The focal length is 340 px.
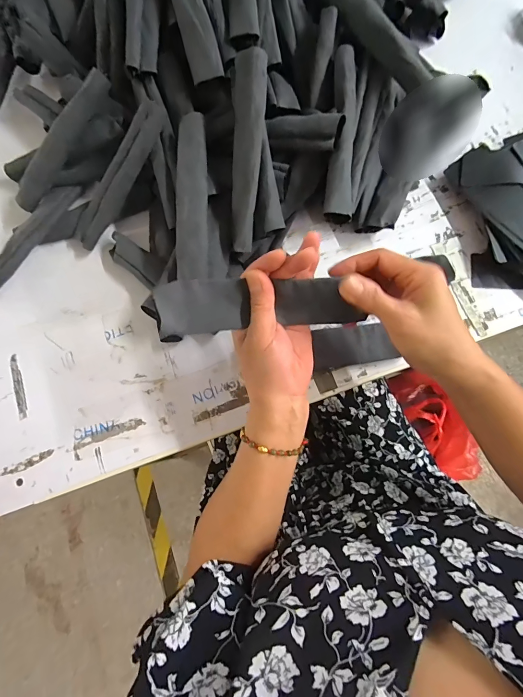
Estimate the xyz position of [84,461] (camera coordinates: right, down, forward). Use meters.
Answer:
(-0.201, 0.128, 0.388)

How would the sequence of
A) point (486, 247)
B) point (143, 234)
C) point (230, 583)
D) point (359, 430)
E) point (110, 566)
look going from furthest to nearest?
point (110, 566) > point (359, 430) > point (143, 234) > point (486, 247) > point (230, 583)

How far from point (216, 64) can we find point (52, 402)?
1.391ft

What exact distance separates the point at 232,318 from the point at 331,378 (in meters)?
0.15

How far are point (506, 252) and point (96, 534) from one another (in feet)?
4.25

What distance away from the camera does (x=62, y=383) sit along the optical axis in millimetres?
410

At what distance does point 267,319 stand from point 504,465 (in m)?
0.27

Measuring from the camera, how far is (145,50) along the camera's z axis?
0.38 metres

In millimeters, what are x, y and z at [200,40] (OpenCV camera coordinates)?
(-65, -331, 367)

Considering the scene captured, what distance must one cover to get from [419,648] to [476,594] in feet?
0.19

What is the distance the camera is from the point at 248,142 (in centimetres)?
35.1

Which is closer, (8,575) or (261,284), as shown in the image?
(261,284)

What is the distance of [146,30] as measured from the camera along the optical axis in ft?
1.24

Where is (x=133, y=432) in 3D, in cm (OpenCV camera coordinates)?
(-14.7, 9.7, 39.2)

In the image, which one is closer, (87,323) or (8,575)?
(87,323)

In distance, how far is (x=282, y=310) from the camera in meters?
0.31

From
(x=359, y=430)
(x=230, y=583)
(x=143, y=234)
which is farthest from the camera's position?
(x=359, y=430)

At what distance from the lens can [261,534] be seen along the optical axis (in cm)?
33.5

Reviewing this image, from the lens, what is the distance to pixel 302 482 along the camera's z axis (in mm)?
490

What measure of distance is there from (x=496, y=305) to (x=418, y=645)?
35.4cm

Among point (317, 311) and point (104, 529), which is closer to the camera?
point (317, 311)

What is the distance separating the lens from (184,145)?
375mm

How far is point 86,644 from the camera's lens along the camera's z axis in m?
1.04
